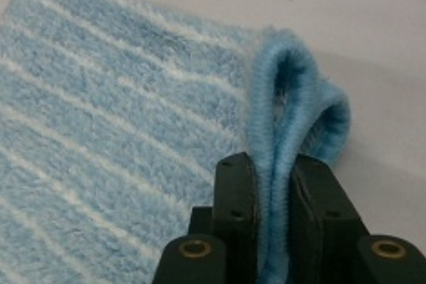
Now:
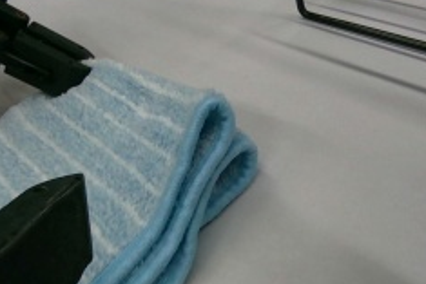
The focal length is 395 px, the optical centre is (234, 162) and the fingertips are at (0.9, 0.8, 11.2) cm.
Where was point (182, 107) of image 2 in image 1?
[242, 61]
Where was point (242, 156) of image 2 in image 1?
[326, 116]
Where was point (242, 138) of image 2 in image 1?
[325, 90]
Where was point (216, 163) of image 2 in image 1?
[301, 139]
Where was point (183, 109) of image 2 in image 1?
[245, 64]
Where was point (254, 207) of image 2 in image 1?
[360, 179]
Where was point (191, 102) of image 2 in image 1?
[252, 52]
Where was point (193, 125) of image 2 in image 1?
[262, 87]
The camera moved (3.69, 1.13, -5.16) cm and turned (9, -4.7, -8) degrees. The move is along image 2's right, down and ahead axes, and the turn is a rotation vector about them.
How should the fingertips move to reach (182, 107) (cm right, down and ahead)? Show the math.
Match in image 1: (242, 61)
Lens distortion: small
Corrected for the turn = (242, 61) rotated by (-9, 4.7, 8) degrees = (283, 129)
Disparity in x = 283 − 182 = 101 px
Pixels from centre = 283 − 234 = 49 px
Depth = (focal length × move right − pixels from centre × move ahead) ÷ disparity = (395 × 3.69 − 49 × (-5.16)) ÷ 101 = (1457.55 − (-252.84)) ÷ 101 = 1710.39 ÷ 101 = 16.9 cm
Right of the camera = (x − centre x) × depth ÷ focal length = (182 − 234) × 16.9 ÷ 395 = -2.2 cm
Down from the camera = (y − centre y) × depth ÷ focal length = (107 − 162) × 16.9 ÷ 395 = -2.4 cm
Offset = (right, down, depth) − fingertips = (-2.2, -2.4, 16.9) − (0.9, 0.8, 11.2) = (-3.1, -3.2, 5.7) cm
Would the fingertips close on that exact spot? no
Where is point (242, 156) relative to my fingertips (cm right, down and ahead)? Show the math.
Match in image 1: (326, 116)
Lens distortion: small
Corrected for the turn = (326, 116) rotated by (-9, 4.7, 8) degrees = (362, 194)
Disparity in x = 362 − 242 = 120 px
Pixels from centre = 362 − 234 = 128 px
Depth = (focal length × move right − pixels from centre × move ahead) ÷ disparity = (395 × 3.69 − 128 × (-5.16)) ÷ 120 = (1457.55 − (-660.48)) ÷ 120 = 2118.03 ÷ 120 = 17.7 cm
Right of the camera = (x − centre x) × depth ÷ focal length = (242 − 234) × 17.7 ÷ 395 = 0.4 cm
Down from the camera = (y − centre y) × depth ÷ focal length = (156 − 162) × 17.7 ÷ 395 = -0.3 cm
Offset = (right, down, depth) − fingertips = (0.4, -0.3, 17.7) − (0.9, 0.8, 11.2) = (-0.5, -1.1, 6.5) cm
Would the fingertips close on that exact spot? no
